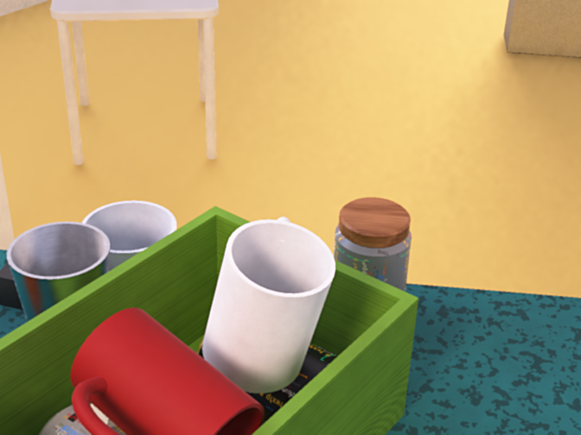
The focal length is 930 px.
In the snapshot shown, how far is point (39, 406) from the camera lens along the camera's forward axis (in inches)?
26.95

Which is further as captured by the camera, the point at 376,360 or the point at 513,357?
the point at 513,357

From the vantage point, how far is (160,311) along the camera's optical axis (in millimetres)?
763

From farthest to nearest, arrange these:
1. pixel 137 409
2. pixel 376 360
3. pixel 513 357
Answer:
pixel 513 357 → pixel 376 360 → pixel 137 409

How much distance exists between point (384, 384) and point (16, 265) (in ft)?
1.008

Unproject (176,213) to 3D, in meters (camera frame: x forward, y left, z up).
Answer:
(2.481, 0.301, 0.010)

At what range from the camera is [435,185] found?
2.635 meters

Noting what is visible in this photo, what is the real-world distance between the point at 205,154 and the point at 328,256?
2.153 meters

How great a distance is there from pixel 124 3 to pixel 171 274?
186.8cm

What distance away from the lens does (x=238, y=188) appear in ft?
8.518

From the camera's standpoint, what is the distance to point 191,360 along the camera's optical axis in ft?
1.939

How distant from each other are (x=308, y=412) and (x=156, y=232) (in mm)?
321

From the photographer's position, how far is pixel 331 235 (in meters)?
2.414

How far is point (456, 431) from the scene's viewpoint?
0.741 meters

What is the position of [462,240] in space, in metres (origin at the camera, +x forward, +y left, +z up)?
(2.408, -0.447, -0.059)

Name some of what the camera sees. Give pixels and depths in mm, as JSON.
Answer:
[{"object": "mug", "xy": [262, 318], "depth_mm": 605}]

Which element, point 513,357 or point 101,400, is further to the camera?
point 513,357

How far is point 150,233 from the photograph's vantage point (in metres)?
0.875
